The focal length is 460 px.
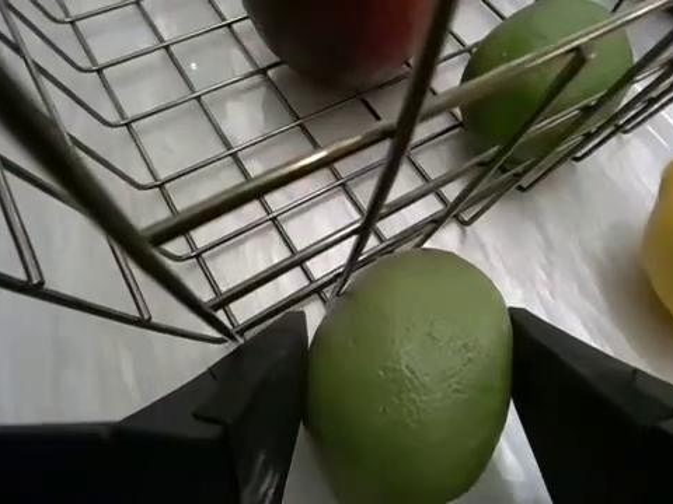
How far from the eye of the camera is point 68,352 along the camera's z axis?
0.12 meters

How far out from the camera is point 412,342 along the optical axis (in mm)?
86

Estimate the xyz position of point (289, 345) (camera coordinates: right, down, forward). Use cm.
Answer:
(-0.9, 1.8, 8.8)

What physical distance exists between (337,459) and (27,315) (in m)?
0.09

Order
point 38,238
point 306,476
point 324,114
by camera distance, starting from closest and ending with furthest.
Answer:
point 306,476, point 38,238, point 324,114

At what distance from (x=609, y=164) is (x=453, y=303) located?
92mm

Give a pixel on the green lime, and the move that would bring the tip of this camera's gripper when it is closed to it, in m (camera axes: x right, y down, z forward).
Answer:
(408, 370), offset (-0.004, 0.003, -0.024)

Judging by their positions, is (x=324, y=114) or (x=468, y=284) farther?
(x=324, y=114)

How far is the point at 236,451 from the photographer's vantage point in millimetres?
63

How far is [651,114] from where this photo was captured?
0.486 ft

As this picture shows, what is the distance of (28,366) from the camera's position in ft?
0.37

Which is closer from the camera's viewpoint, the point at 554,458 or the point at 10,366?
the point at 554,458

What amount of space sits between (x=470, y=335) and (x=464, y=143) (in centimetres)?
8.2

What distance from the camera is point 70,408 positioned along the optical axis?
0.11m

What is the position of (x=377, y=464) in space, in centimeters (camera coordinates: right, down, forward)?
(0.8, 3.9, 8.2)

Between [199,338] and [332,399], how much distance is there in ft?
0.14

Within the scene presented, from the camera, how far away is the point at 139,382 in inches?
4.47

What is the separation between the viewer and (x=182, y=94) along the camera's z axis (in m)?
0.15
